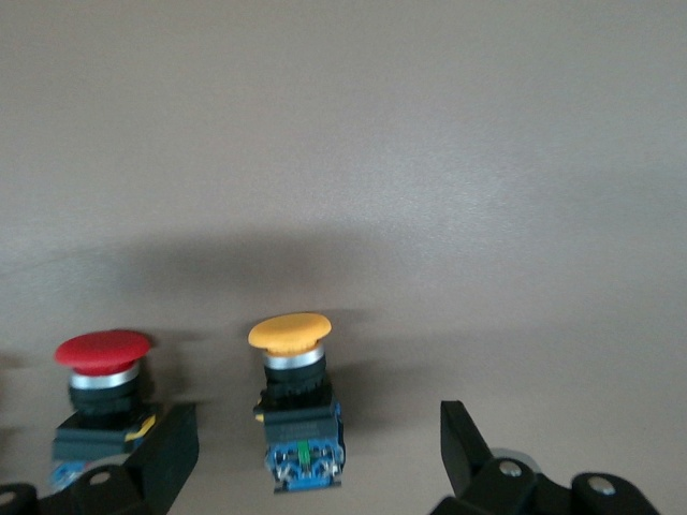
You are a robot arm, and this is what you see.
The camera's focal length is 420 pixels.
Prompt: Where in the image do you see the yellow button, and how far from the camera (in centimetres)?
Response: (297, 402), 19.6cm

